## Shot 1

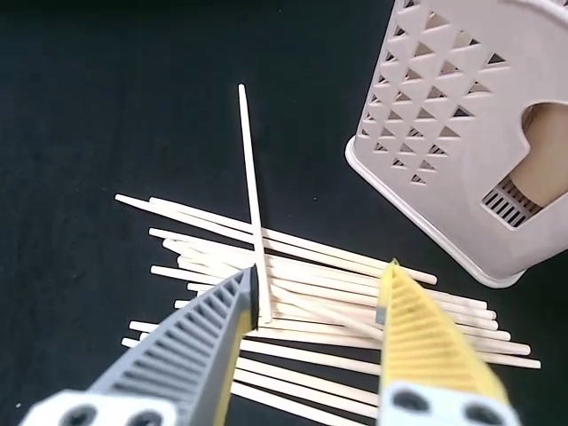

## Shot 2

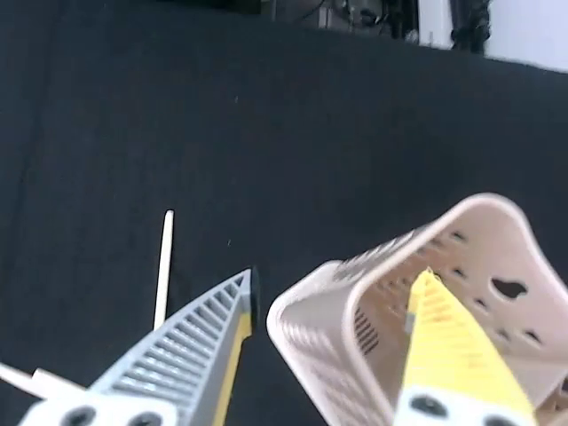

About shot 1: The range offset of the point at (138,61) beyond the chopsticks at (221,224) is 6.3 centimeters.
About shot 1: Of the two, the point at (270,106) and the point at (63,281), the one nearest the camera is the point at (63,281).
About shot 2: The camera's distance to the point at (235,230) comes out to 27.4 centimeters.
